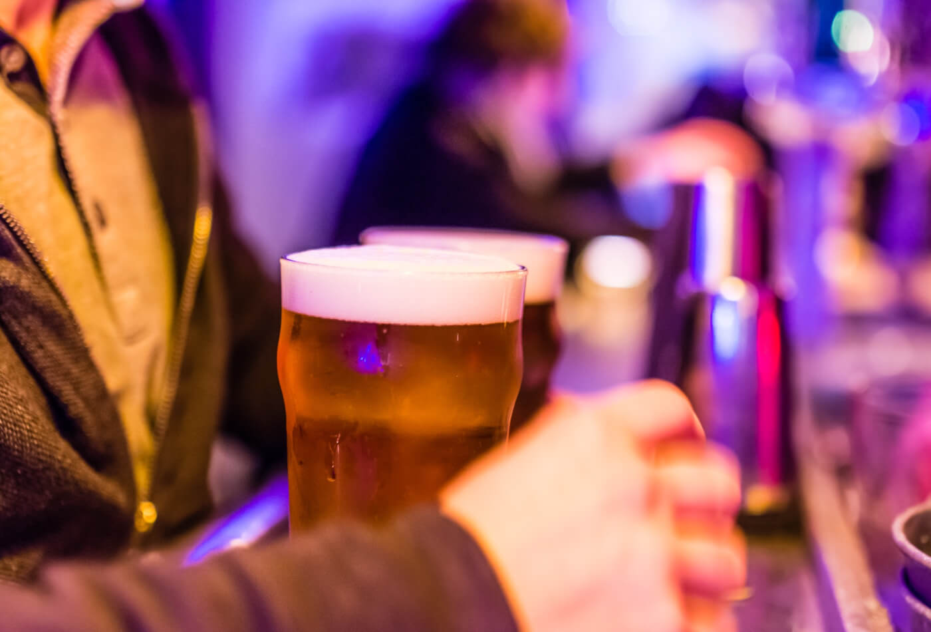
Query: What's the distance to the jacket zipper at column 176, row 357 from the camera position?
1. 68.1 centimeters 2. 43.4 centimeters 3. 27.7 centimeters
Result: 1
Query: Edge to edge, how wide is the pint glass of beer at column 393, row 371?
1. 4.0 centimeters 2. 8.6 centimeters
Result: 2
Query: How far does the glass rim at column 402, row 272 lie from the point of view of this shot?
1. 5.2 centimeters 2. 21.4 centimeters 3. 10.6 centimeters 4. 43.4 centimeters
Result: 4
Query: Please estimate the real-world length of the white beer foam head at column 402, row 285, taking its longest visible dimension.
1. 5.6 centimeters 2. 8.3 centimeters
Result: 2
Query: Depth reading at the white beer foam head at column 402, row 285?
1. 21.7 centimeters 2. 43.3 centimeters
Result: 2
Query: What length does the glass rim at column 402, row 272 have?
1. 12.4 centimeters 2. 8.6 centimeters 3. 4.2 centimeters 4. 6.0 centimeters
Result: 2
